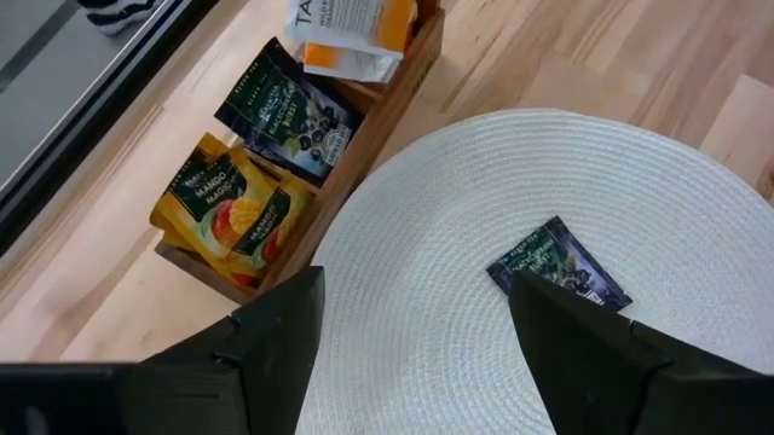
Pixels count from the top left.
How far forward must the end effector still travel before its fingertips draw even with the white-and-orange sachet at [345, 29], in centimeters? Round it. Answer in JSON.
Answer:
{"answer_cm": 19}
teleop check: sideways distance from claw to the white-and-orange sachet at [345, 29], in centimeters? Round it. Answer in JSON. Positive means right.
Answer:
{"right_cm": -4}
